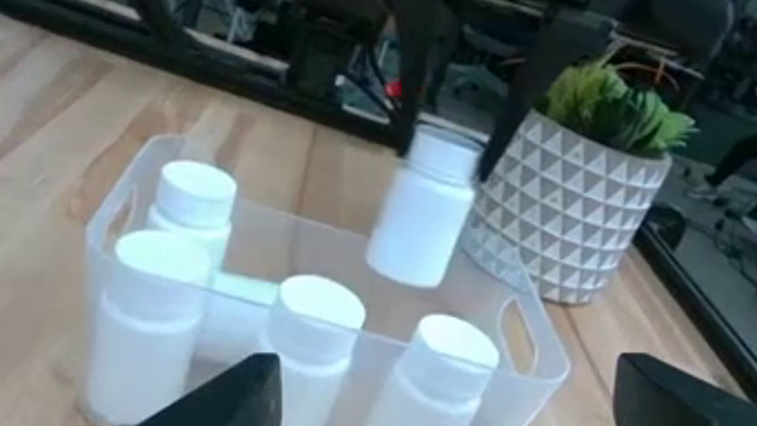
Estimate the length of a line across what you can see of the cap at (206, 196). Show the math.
Physical span ~ 3.5 cm
Edges: (157, 187), (234, 202)
Apparent span = sqrt((234 - 157)**2 + (202 - 187)**2) = 78 px
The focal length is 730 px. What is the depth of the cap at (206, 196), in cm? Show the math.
Distance = focal length * physical span / apparent span = 730 * 3.5 / 78 = 32.8 cm
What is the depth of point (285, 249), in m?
0.396
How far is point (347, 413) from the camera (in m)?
0.292
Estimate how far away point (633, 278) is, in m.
0.663
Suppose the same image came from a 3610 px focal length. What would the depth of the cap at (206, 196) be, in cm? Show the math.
Distance = focal length * physical span / apparent span = 3610 * 3.5 / 78 = 162.0 cm
